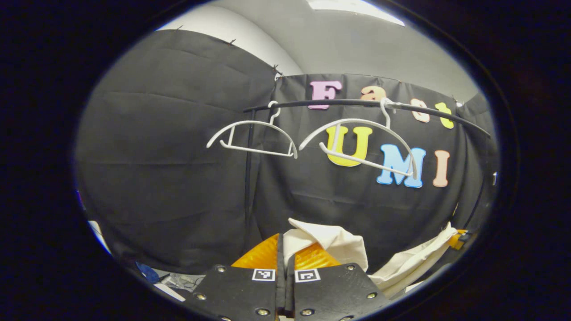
Input: Compute the depth of point (187, 151) in camera coordinates. Answer in m.
Output: 0.641 m.
Input: Compute the depth of point (349, 150) in camera coordinates. Answer in m.
Output: 0.943 m.
Input: Compute the depth of point (351, 182) in camera coordinates. Answer in m.
Output: 0.877 m.
Input: Compute the depth of point (188, 170) in camera coordinates. Answer in m.
Output: 0.654 m.
Input: Compute the depth of point (259, 97) in camera coordinates. Answer in m.
Output: 1.129 m.
